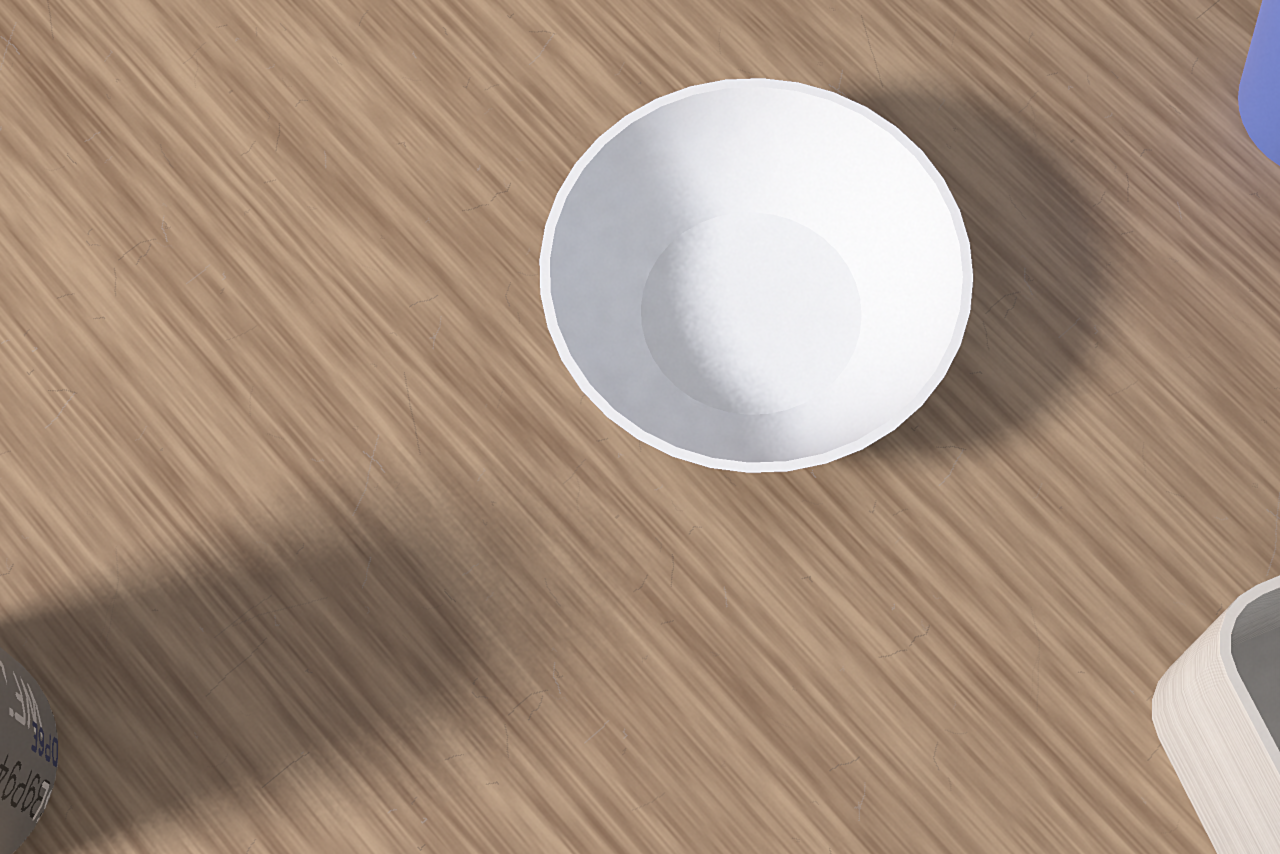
the bowl seen at (756, 275) observed depth: 632 mm
pixel (565, 324) distance from lens: 598 mm
pixel (759, 146) z-depth: 632 mm
direct distance the bowl seen at (756, 275)–pixel (831, 424): 58 mm
pixel (706, 300) camera depth: 629 mm
